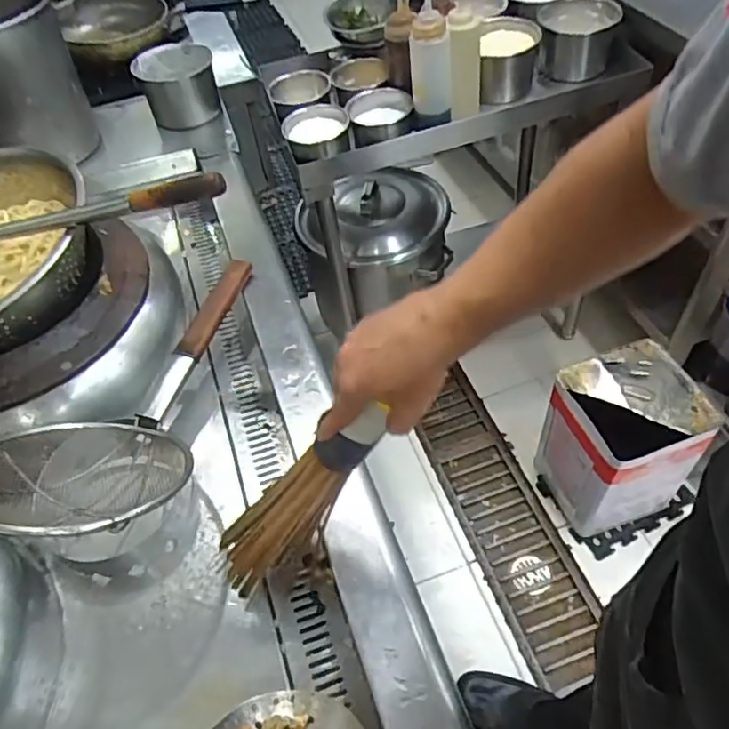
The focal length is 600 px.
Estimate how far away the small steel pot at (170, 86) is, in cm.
113.8
